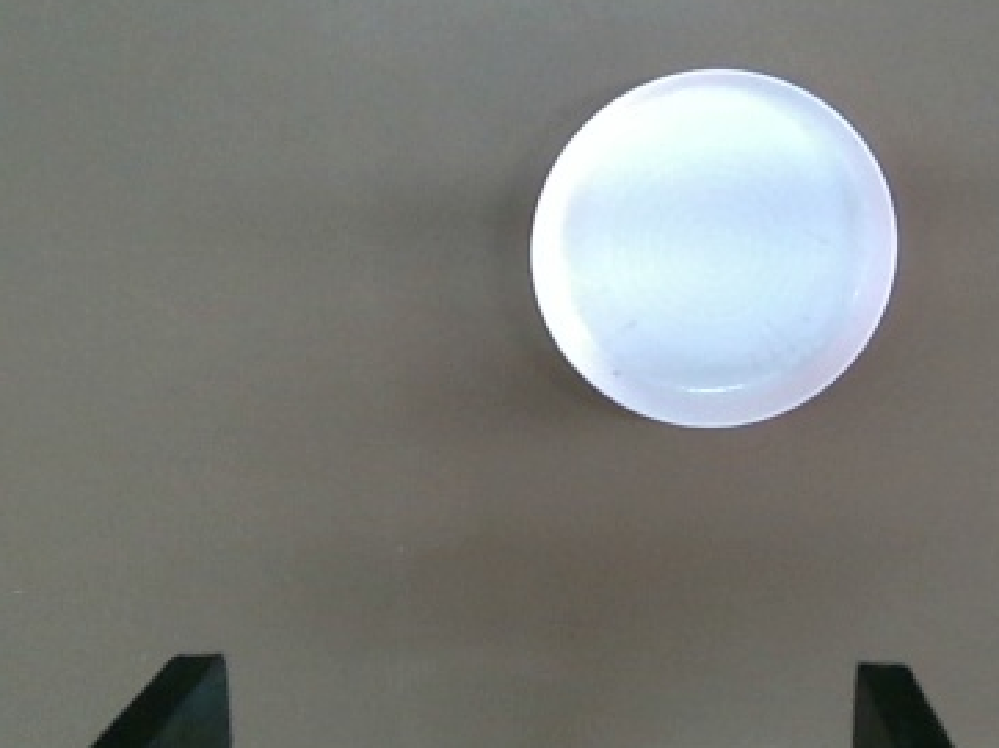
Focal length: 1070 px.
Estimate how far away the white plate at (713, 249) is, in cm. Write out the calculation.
True span ≈ 18.6 cm
Edges: (531, 248), (898, 248)
Apparent span = 898 − 531 = 367 px
Depth = focal length × true span ÷ apparent span = 1070 × 18.6 ÷ 367 = 54.2 cm
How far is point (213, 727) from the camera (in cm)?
14.2
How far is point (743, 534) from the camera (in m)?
0.600
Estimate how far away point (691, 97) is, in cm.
53.0
